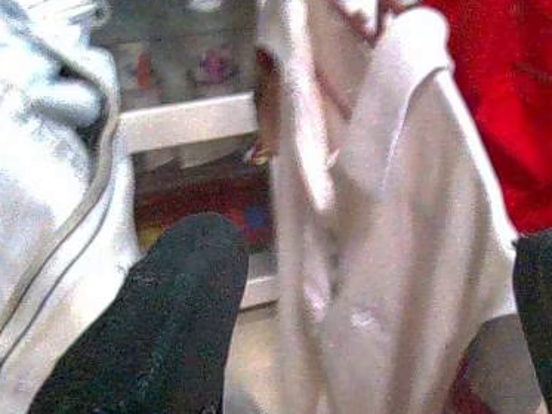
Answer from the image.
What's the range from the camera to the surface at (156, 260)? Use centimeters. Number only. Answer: 8.5
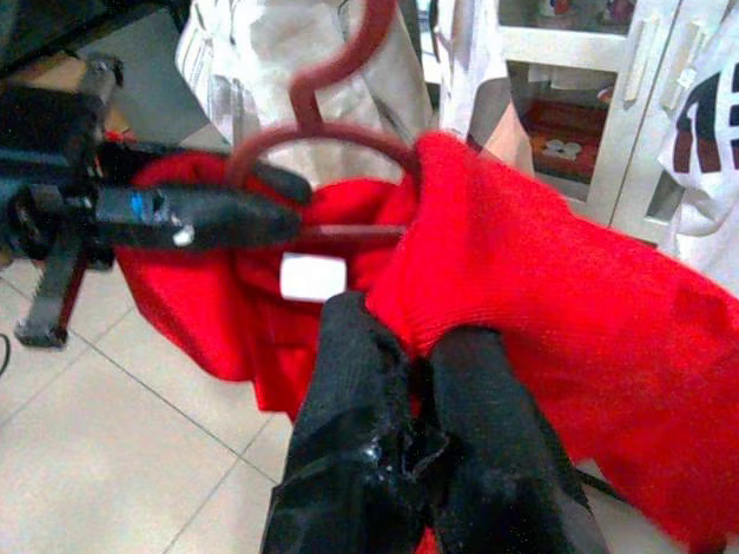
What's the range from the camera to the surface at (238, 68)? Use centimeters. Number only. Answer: 49.9
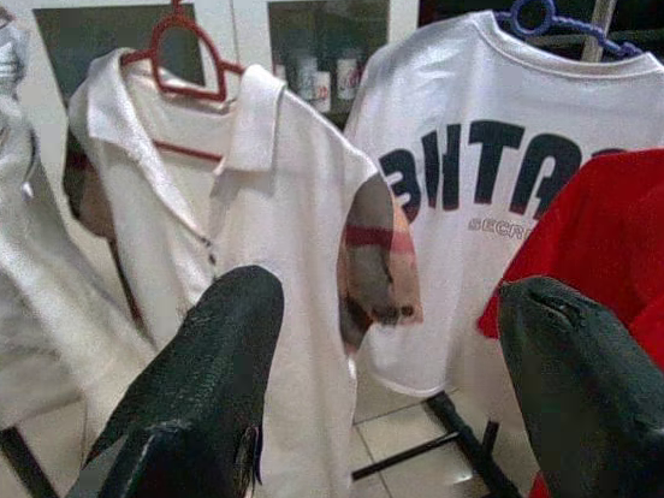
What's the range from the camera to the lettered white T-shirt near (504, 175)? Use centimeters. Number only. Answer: 58.2
